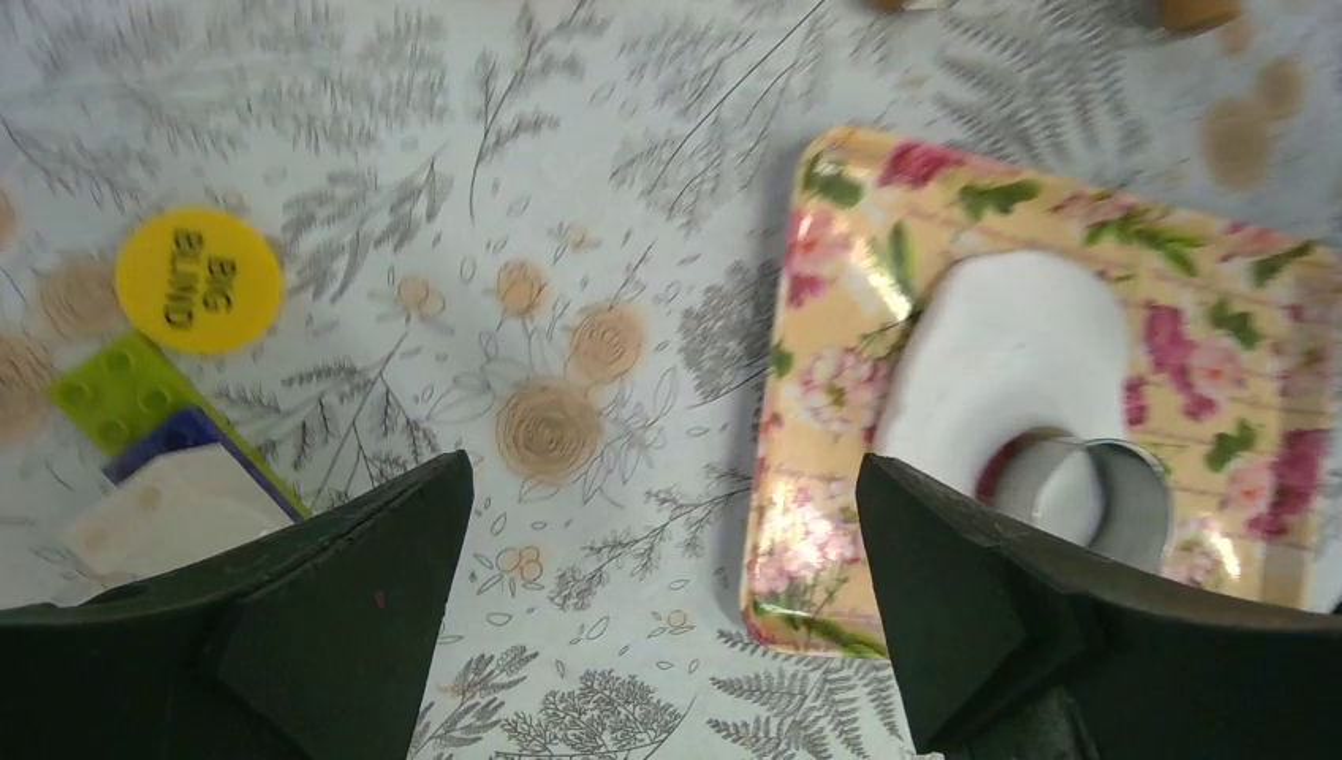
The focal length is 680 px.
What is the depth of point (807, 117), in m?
0.286
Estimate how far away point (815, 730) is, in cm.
29.2
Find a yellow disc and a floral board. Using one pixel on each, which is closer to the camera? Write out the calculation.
Yellow disc: at (198, 265), depth ≈ 23.0 cm
Floral board: at (906, 206), depth ≈ 29.3 cm
Comparison: 23.0 < 29.3
Closer to the camera: yellow disc
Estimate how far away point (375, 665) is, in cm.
10.2
